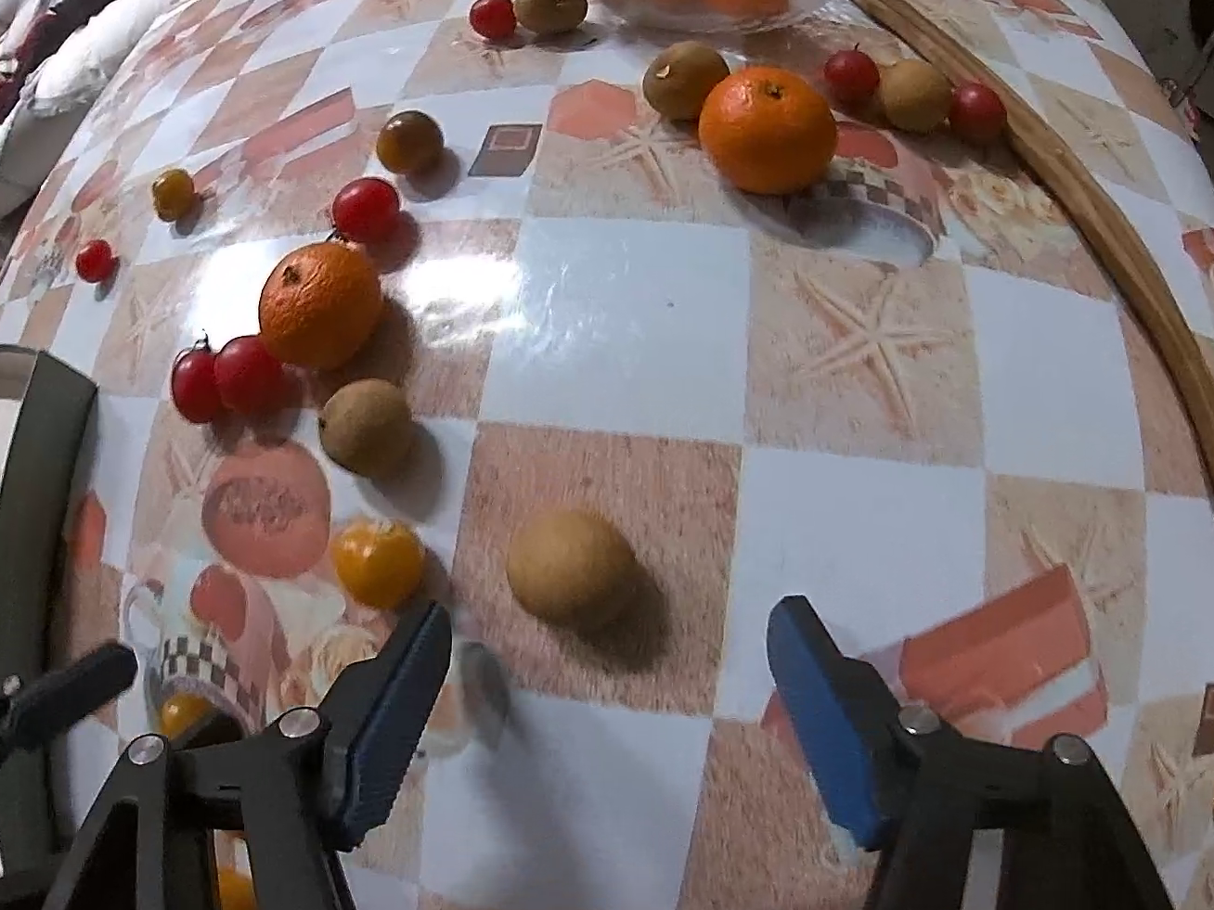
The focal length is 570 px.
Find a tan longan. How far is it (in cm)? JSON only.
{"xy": [573, 568], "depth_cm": 10.9}
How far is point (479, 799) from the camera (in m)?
0.12
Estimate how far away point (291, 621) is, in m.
0.14
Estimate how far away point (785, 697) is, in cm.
10.3
